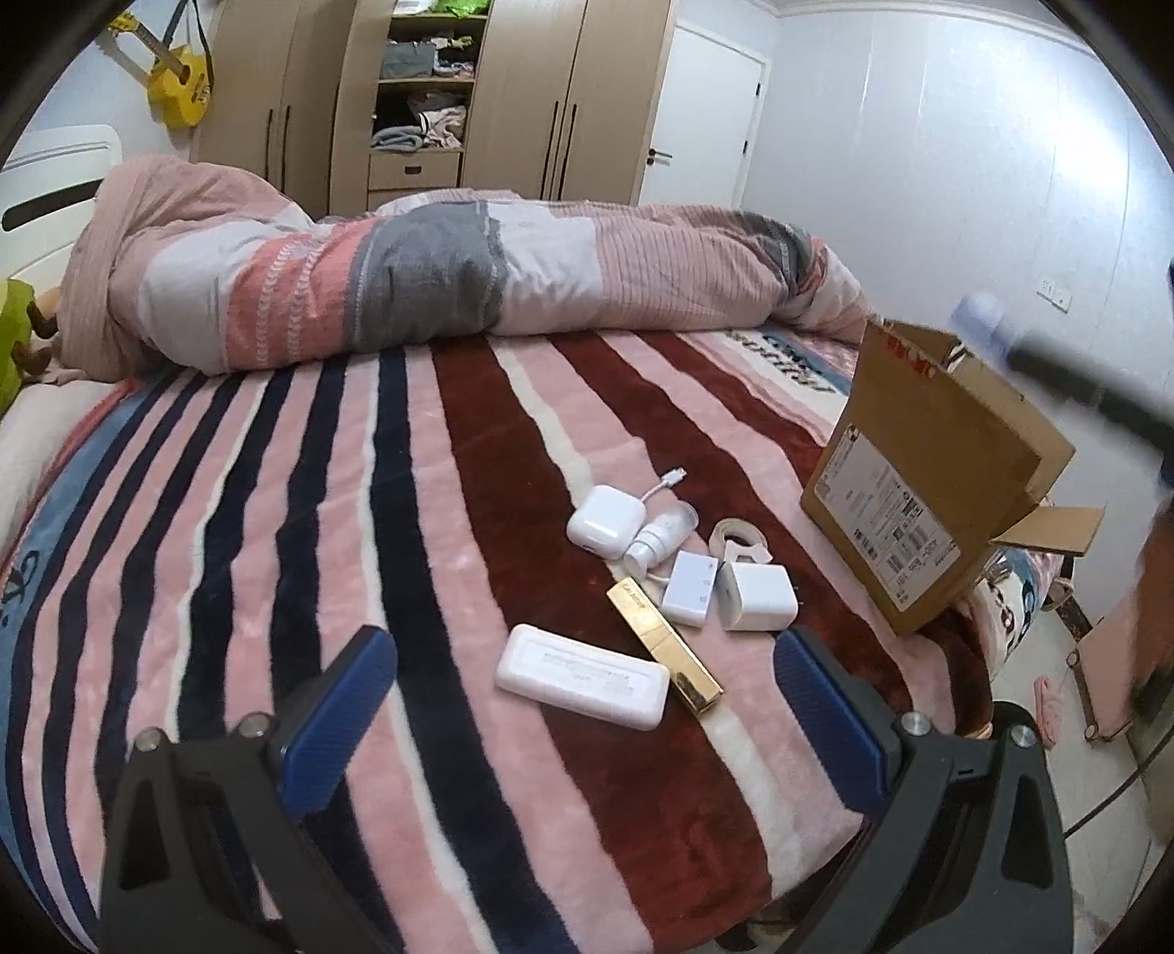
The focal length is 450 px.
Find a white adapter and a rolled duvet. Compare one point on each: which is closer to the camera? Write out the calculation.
White adapter: at (690, 578), depth ~ 27.2 cm
Rolled duvet: at (441, 279), depth ~ 45.3 cm
Compare the depths: 27.2 < 45.3
Closer: white adapter
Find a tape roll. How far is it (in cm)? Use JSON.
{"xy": [742, 538], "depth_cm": 31.3}
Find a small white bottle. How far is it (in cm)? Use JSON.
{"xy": [657, 544], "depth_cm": 28.3}
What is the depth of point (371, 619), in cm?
22.4
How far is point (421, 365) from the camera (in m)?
0.48
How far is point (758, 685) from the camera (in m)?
0.23
